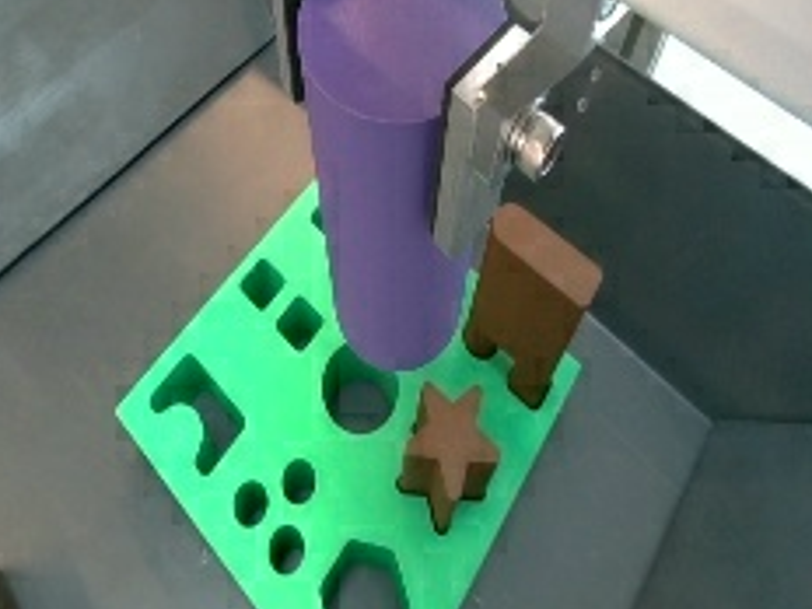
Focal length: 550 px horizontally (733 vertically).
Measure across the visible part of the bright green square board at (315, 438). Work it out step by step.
Real size ≈ 23.5 cm
Edges: (173, 344), (488, 552)
Apparent size = sqrt((488 - 173)^2 + (552 - 344)^2) = 377 px
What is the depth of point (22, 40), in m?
0.48
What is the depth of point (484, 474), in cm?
31.5
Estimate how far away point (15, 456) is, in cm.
40.5
